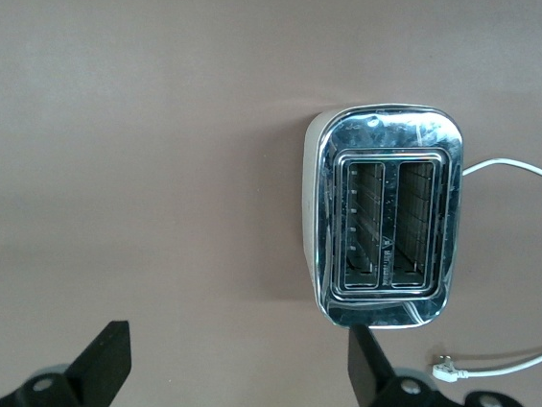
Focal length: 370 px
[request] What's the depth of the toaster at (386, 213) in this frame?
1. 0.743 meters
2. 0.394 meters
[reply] 2. 0.394 meters
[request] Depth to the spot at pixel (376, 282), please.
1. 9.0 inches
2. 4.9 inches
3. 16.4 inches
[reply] 3. 16.4 inches
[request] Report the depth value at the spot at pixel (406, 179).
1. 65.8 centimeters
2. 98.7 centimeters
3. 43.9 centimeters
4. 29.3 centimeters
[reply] 3. 43.9 centimeters
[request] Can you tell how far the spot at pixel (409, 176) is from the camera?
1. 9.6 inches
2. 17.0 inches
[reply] 2. 17.0 inches
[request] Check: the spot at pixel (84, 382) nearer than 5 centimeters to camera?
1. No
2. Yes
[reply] 1. No
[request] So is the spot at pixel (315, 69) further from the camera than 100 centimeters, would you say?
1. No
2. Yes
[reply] 1. No
